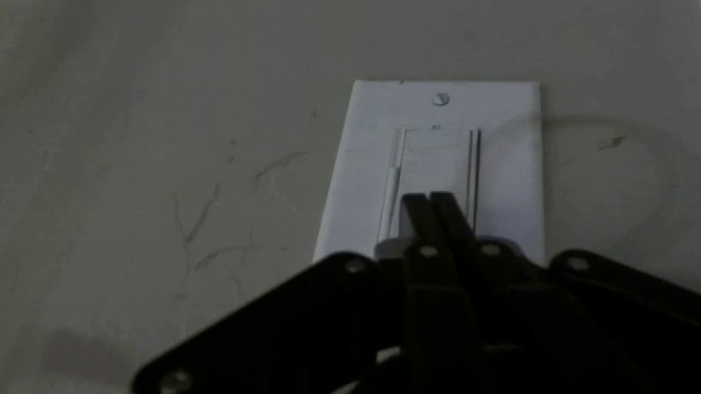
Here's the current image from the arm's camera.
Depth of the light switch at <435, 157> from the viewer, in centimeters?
I'd say 20.5 centimeters.
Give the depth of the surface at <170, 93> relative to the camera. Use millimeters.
Its depth is about 254 millimeters.
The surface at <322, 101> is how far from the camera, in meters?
The surface at <322, 101> sits about 0.235 meters away.
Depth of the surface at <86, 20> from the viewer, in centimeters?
The surface at <86, 20> sits about 30.0 centimeters away.
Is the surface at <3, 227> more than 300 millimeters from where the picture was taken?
No
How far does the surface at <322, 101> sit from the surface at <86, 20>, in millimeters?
roughly 165 millimeters
